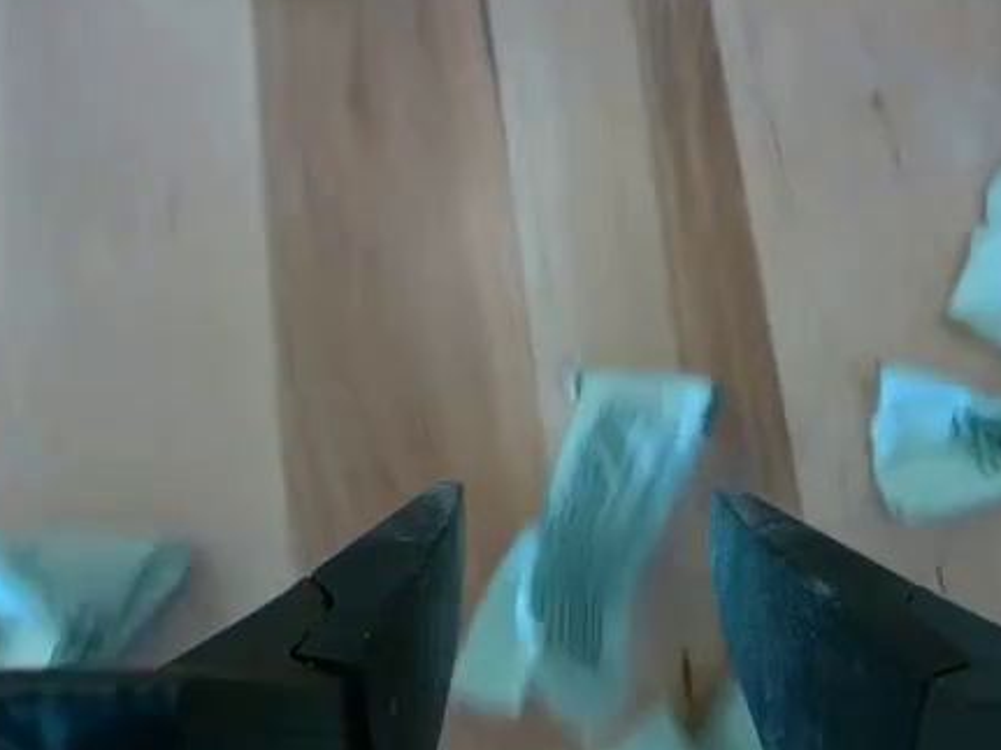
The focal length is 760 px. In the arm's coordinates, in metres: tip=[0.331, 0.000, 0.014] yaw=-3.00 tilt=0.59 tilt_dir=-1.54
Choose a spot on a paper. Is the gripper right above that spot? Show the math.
Paper: pixel (42, 600)
Going straight down, the gripper lands at: (587, 533)
Gap right in the image ≈ -0.078 m
Gap up in the image ≈ -0.010 m
Image right, in the arm's axes = (cos(yaw), sin(yaw)) = (cos(-3.00), sin(-3.00)) = (-0.990, -0.141)
Image up, in the arm's axes = (-sin(yaw), cos(yaw)) = (0.141, -0.990)
Move = gap right × image right + gap up × image up = -0.078 × (-0.990, -0.141) + (-0.010) × (0.141, -0.990) = (0.076, 0.021) m
Target = tip + move = (0.331, 0.000) + (0.076, 0.021) = (0.407, 0.021) m
Distance to move = √(0.076² + 0.021²) = 0.079 m
Lined up (within 0.02 m)? 0.079 ≥ 0.02, so no
